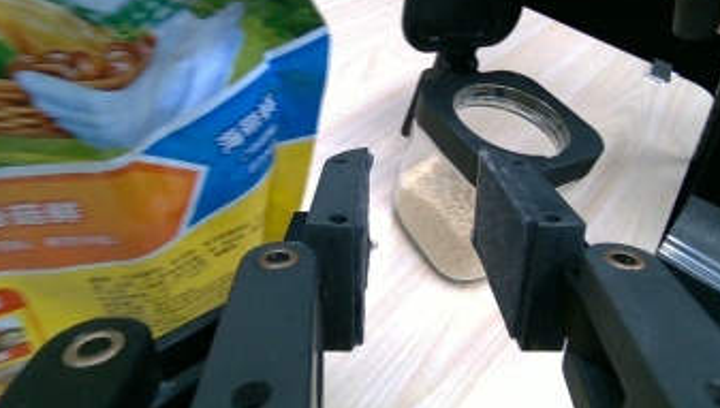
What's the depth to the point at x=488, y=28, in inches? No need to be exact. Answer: 9 inches
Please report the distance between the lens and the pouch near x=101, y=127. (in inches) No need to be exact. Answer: 4 inches
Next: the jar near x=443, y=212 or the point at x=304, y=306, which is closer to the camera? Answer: the point at x=304, y=306
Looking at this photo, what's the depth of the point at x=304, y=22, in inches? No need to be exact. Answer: 4 inches
